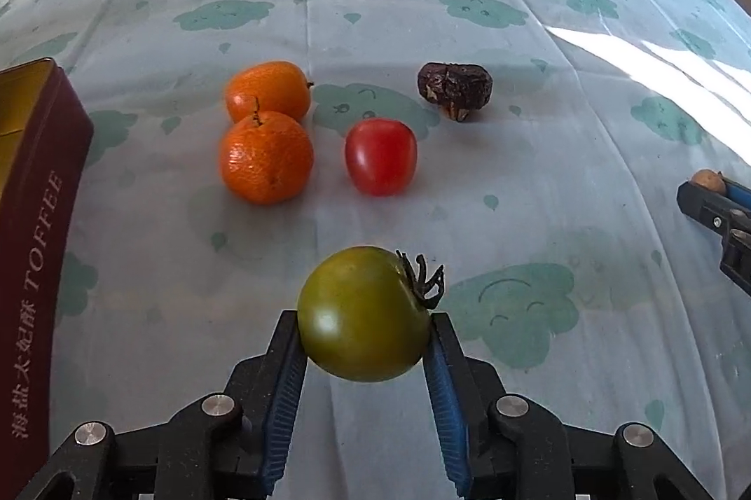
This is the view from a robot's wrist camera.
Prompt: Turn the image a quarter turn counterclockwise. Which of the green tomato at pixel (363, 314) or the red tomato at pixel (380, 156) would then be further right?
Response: the green tomato

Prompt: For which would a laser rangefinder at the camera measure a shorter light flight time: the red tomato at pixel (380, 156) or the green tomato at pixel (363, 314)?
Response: the green tomato

